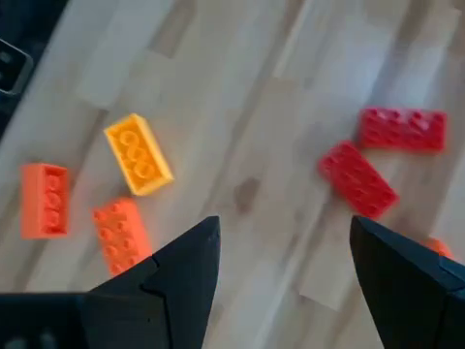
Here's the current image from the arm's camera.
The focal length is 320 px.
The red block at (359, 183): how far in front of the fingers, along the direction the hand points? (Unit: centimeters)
13.2cm

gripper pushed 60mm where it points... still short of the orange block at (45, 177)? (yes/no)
yes

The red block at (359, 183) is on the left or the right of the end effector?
right

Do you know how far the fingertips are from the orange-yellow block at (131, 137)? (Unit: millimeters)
211mm

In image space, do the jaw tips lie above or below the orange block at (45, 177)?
below

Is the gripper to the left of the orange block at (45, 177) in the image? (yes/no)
no

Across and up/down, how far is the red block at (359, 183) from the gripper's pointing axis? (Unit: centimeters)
6.9cm to the right / 3.7cm down

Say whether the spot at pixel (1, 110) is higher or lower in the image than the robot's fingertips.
higher

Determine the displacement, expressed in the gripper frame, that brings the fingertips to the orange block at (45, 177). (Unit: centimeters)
19.8cm to the left / 4.2cm down / 15.9cm forward

